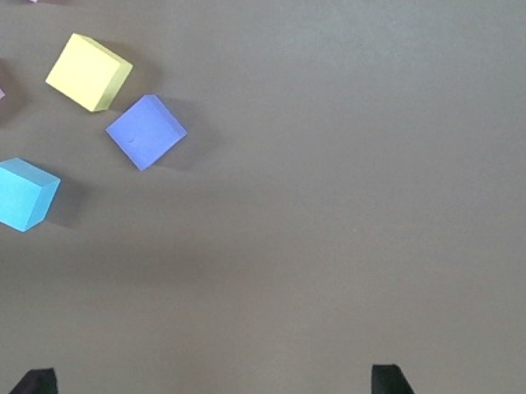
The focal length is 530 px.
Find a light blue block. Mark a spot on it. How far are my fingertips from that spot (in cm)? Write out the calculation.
Where the fingertips would meet: at (215, 375), depth ≈ 16.4 cm
Light blue block: at (19, 190), depth ≈ 59.9 cm
Forward = object depth - fingertip depth = 59.9 - 16.4 = 43.5 cm
Right of the fingertips ≈ -25.0 cm
Down from the fingertips ≈ -5.0 cm
Distance = sqrt(forward^2 + right^2 + down^2) = sqrt(43.5^2 + (-25.0)^2 + (-5.0)^2) = 50.4 cm
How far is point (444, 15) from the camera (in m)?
0.61
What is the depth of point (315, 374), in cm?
69.1
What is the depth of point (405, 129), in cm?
63.4
